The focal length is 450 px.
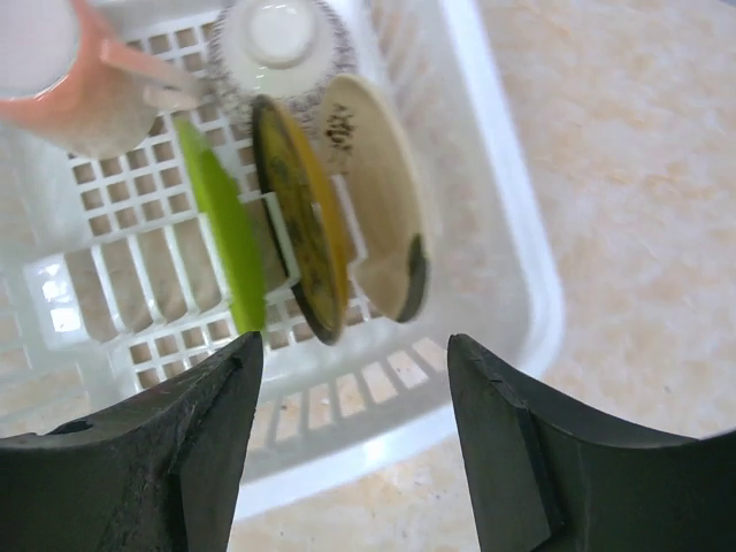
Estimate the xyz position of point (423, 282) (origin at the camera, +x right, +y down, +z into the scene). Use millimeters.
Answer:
(28, 1, 226)

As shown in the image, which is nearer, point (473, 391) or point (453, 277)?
point (473, 391)

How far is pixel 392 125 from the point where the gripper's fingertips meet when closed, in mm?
110

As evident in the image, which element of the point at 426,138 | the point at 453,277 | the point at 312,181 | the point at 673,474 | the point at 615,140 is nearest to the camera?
the point at 673,474

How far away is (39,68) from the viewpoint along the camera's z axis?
24.2 centimetres

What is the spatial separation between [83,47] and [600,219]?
38.8cm

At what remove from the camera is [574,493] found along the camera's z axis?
63 mm

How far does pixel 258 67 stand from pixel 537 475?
29.5cm

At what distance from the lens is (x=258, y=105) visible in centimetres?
26.0

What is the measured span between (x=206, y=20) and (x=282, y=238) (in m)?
0.184

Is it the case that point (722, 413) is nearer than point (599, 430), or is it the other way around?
point (599, 430)

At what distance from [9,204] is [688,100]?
560 millimetres

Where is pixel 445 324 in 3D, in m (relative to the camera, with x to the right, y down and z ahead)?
(0.058, 0.033, 0.334)

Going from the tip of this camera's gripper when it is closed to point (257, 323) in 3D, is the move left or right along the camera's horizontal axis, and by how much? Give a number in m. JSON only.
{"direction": "left", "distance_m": 0.051}

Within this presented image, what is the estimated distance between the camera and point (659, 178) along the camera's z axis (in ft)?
1.269

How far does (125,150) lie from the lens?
0.328 m

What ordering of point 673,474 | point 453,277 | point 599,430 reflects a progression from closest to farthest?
point 673,474 < point 599,430 < point 453,277

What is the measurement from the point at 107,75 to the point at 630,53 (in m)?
0.407

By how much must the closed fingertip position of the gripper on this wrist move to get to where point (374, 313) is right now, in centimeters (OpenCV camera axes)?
(0.9, 0.6, 20.3)

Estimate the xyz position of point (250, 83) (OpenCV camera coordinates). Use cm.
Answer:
(-7.9, -13.1, 29.9)

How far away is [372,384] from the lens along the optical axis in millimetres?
361

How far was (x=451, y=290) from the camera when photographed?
0.333m

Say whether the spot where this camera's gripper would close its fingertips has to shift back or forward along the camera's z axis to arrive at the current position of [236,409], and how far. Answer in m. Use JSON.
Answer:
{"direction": "back", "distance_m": 0.029}

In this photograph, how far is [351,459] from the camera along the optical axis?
21.2 centimetres

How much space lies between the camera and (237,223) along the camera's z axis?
8.75 inches

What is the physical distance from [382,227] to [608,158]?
23.6 cm

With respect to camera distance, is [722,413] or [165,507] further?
[722,413]
